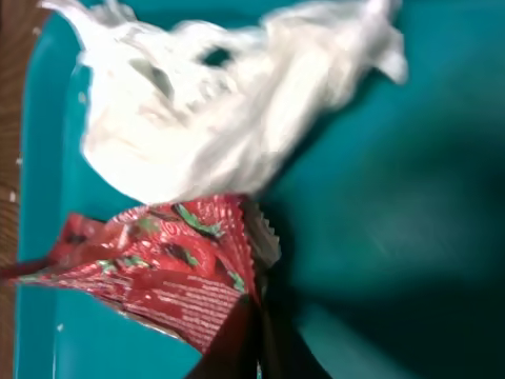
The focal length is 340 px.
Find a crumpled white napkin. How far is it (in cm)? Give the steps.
Position in the image: (220, 117)
Edge pixels: (224, 28), (224, 193)
Size in pixels = 193 - 28 = 165 px
Real size ~ 4.9 cm
Distance = focal length * real size / size in pixels = 340 * 4.9 / 165 = 10.1 cm
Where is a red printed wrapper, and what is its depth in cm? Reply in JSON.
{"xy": [161, 264], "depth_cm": 11.9}
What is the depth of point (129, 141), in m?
0.112
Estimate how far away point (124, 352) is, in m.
0.159
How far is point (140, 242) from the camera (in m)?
0.121
